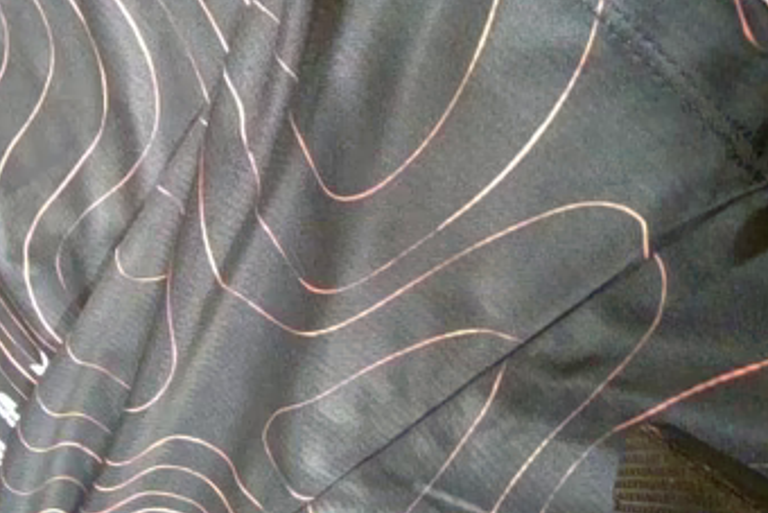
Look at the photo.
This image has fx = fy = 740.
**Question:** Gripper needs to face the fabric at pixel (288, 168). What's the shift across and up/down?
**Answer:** 2 mm left, then 5 mm up.

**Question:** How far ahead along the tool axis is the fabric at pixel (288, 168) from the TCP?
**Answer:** ~85 mm.

